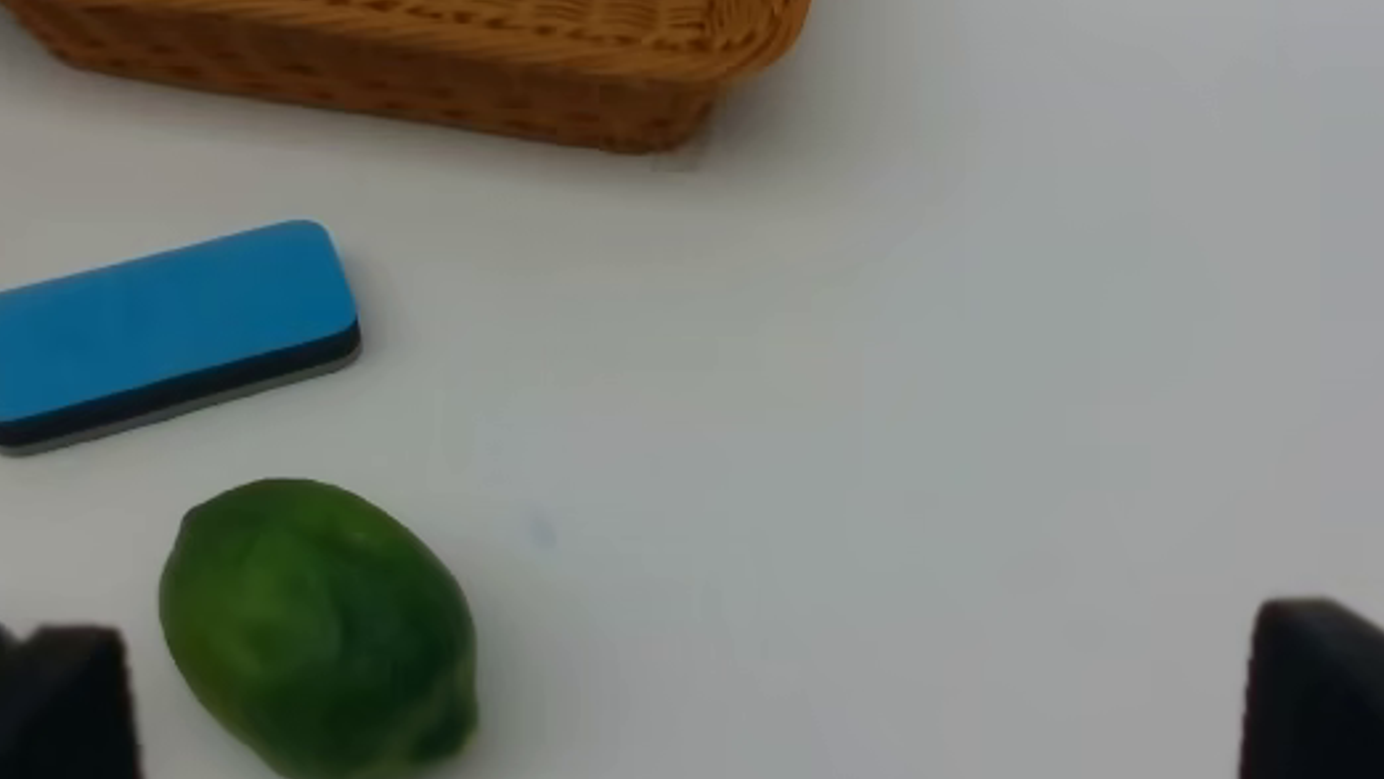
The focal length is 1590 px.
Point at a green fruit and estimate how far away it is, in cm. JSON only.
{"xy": [319, 634], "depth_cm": 35.5}
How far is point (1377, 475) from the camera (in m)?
0.469
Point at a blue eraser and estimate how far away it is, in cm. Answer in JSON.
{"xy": [155, 337], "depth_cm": 45.9}
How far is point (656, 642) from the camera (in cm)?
42.1
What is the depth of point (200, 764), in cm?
39.4
